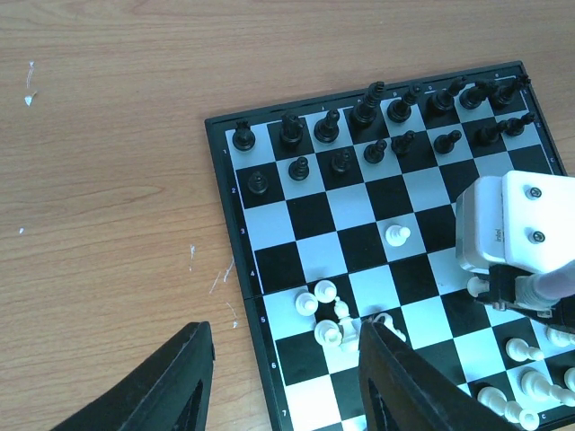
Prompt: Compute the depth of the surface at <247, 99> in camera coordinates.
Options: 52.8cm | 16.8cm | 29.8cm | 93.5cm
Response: 29.8cm

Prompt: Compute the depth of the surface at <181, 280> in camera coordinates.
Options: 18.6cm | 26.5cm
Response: 26.5cm

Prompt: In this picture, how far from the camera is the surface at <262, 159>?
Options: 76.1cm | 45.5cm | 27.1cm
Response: 27.1cm

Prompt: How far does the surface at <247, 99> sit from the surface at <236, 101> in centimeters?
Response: 0.9cm

